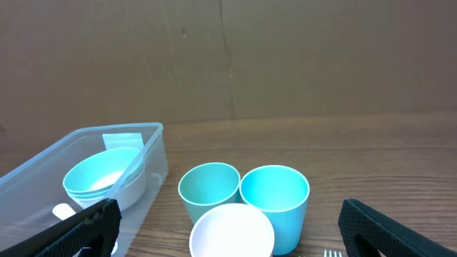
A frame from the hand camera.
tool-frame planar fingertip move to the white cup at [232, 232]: 0.5cm right; 11.3cm down
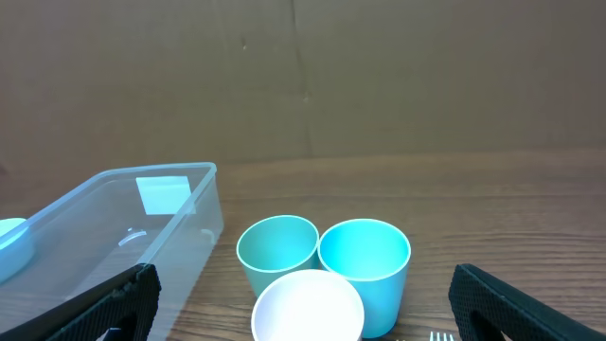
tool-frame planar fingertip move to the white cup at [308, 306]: 0.5cm right; 11.3cm down
